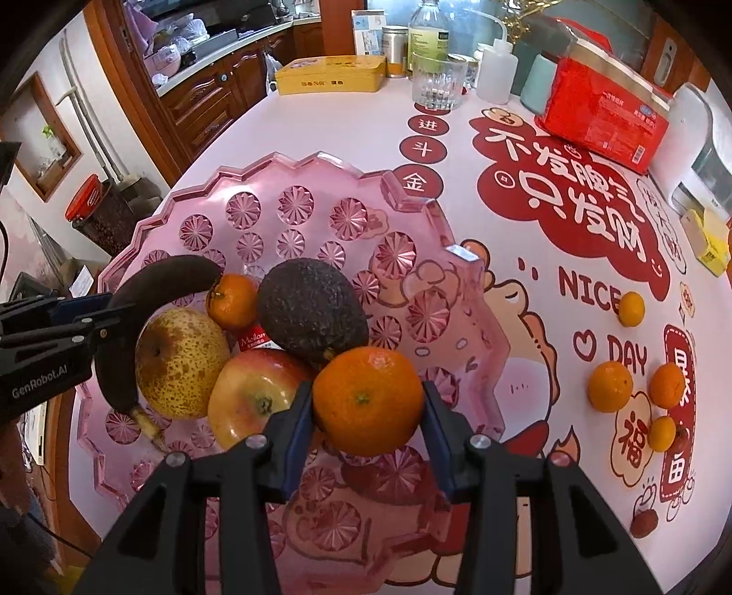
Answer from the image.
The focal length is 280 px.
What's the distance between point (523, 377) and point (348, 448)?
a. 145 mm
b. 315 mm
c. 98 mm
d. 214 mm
a.
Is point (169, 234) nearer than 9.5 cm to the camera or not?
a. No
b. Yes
a.
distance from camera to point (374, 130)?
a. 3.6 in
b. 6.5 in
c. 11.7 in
c.
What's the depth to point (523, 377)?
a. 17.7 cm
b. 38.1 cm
a.
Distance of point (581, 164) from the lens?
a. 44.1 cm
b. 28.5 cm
b.
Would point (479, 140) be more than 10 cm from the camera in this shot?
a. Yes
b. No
a.
